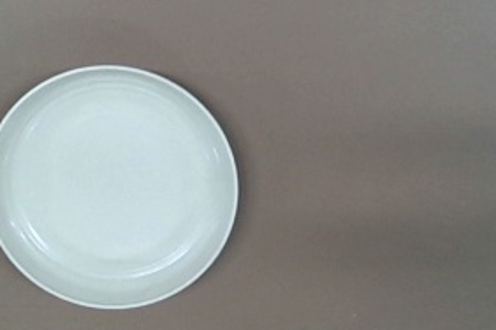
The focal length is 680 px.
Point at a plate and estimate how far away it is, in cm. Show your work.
Pixel: (111, 176)
Edge pixels: (111, 65), (111, 308)
Size in pixels = 308 - 65 = 243 px
Actual size ≈ 20.1 cm
Depth = focal length × actual size / size in pixels = 680 × 20.1 / 243 = 56.2 cm
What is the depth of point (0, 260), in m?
0.574
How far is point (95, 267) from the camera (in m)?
0.569
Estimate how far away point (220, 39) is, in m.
0.533
